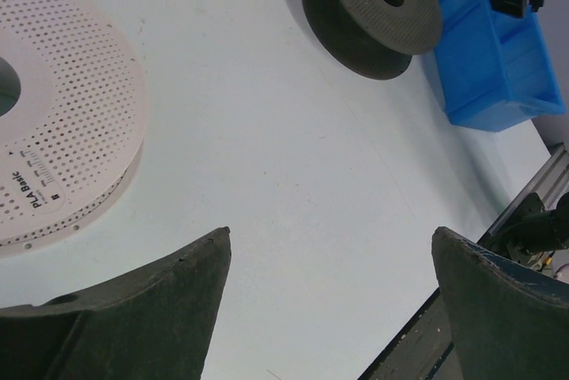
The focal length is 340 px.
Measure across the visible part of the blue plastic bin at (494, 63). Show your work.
Physical size ≈ 17.0 cm
Edge pixels: (439, 70), (547, 52)
Size in the image = √((547 − 439)² + (70 − 52)²) = 109 px
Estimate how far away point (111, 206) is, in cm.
28.2
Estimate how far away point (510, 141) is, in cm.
63.9
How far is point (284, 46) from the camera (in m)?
0.42
